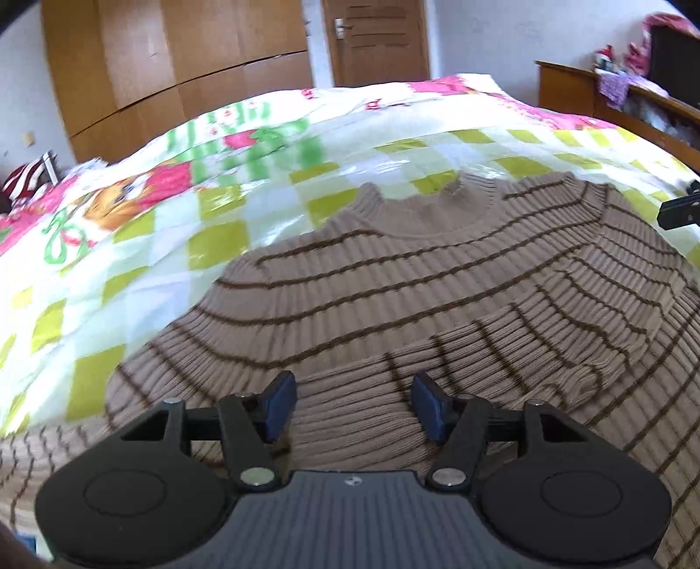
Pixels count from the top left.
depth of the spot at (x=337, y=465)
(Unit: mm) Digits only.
129
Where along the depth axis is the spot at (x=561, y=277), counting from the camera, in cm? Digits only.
19.7
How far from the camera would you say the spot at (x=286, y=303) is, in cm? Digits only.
20.1
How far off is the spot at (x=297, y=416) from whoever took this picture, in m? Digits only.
0.148
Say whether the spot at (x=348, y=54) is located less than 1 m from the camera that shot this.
No
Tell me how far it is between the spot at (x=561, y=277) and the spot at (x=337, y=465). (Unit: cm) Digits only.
19.0
